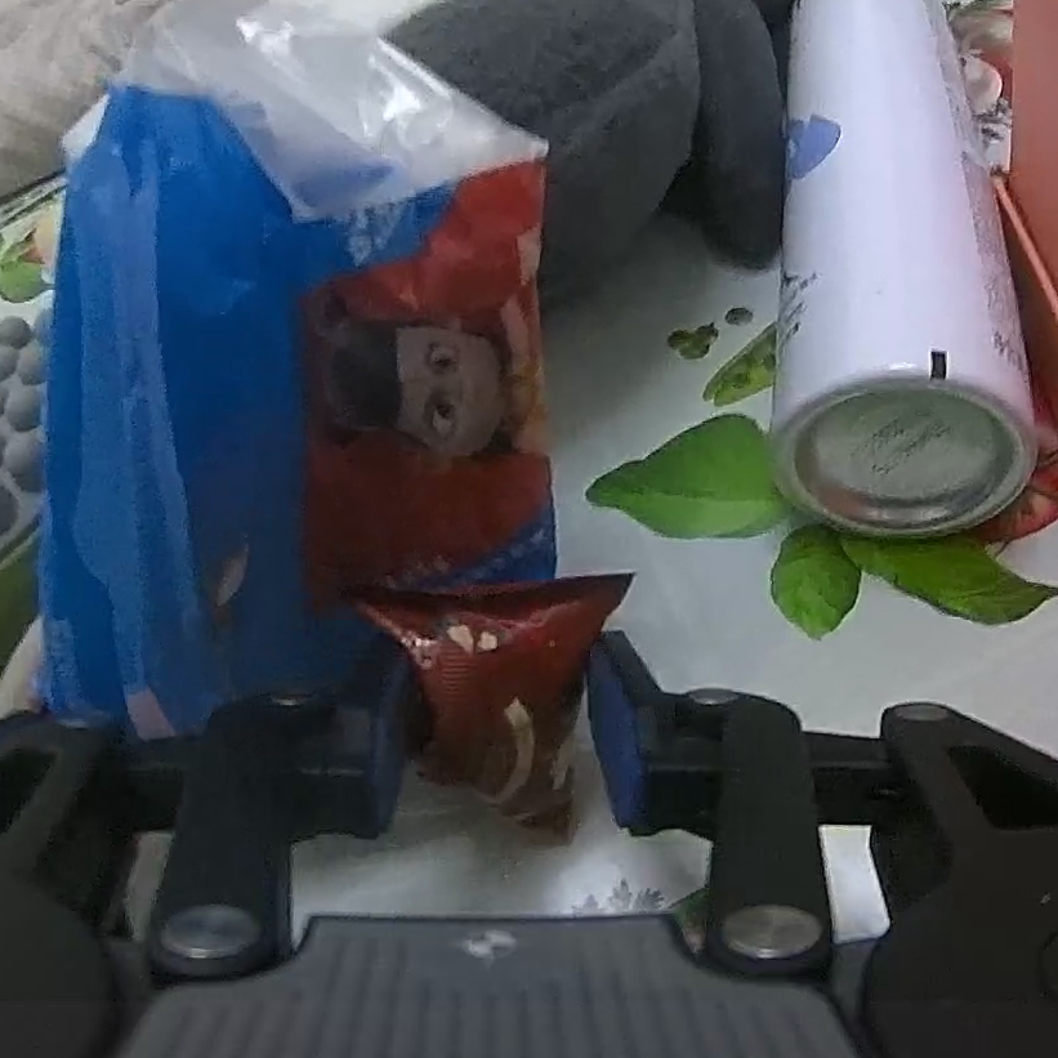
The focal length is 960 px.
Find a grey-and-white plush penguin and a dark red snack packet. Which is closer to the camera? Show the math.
Grey-and-white plush penguin: at (579, 17), depth: about 21.4 cm
Dark red snack packet: at (498, 701), depth: about 14.4 cm
Compare the depths: 14.4 < 21.4
Answer: dark red snack packet
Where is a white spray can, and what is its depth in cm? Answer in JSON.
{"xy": [892, 276], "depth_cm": 18.8}
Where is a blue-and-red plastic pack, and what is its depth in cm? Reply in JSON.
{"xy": [285, 415], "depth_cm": 15.7}
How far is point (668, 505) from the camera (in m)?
0.232
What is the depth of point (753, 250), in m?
0.271
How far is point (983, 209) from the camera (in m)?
0.201
